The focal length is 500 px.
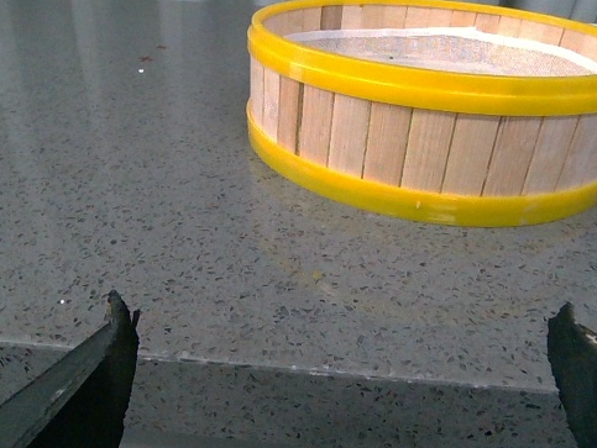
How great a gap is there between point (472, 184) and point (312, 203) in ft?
0.237

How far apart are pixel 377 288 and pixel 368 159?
6.3 cm

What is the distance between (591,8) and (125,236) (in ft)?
2.478

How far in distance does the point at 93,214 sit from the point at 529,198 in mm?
192

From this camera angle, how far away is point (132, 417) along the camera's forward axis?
0.165 metres

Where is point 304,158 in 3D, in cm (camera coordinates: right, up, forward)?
(0.3, 3.2, 23.9)

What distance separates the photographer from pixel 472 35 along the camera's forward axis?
369 mm

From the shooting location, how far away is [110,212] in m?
0.218

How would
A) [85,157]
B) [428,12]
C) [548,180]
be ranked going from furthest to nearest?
[428,12]
[85,157]
[548,180]

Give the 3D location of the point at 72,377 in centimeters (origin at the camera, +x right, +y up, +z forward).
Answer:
(-3.6, -2.4, 7.7)

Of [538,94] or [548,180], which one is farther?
[548,180]

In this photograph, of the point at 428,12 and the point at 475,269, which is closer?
the point at 475,269

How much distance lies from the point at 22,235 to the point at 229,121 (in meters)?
0.156

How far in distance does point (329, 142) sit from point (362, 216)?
0.121ft

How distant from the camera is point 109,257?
7.50 inches

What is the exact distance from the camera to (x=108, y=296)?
171 mm

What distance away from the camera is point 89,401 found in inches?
3.09

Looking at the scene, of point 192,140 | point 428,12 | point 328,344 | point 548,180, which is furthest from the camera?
point 428,12

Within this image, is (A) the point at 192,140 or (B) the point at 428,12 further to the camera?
(B) the point at 428,12

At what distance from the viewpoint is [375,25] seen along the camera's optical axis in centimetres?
37.6

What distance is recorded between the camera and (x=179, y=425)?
165 millimetres

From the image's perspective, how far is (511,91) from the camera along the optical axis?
190 millimetres

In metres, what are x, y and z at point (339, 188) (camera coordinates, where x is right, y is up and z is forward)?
(0.019, 0.017, 0.232)
